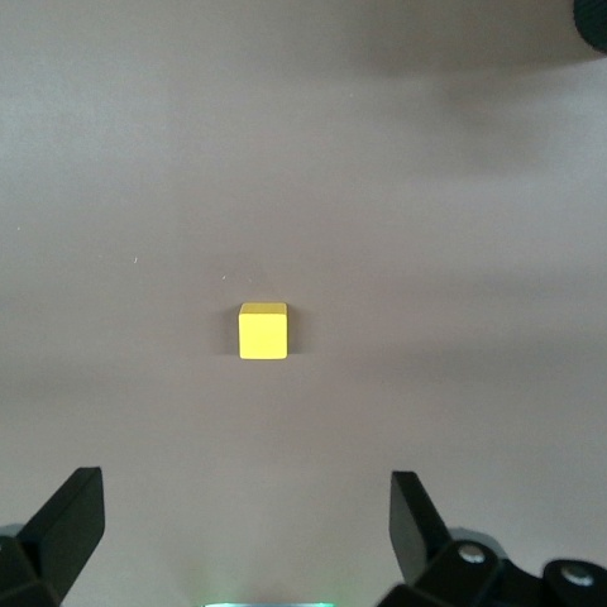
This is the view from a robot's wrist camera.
How far ahead of the fingertips is the yellow block at x=262, y=319, measured along the gripper's pointing direction? Answer in cm. Round it. Reply in plain English.
The axial distance from the jaws to the yellow block at x=262, y=319 is 34 cm.
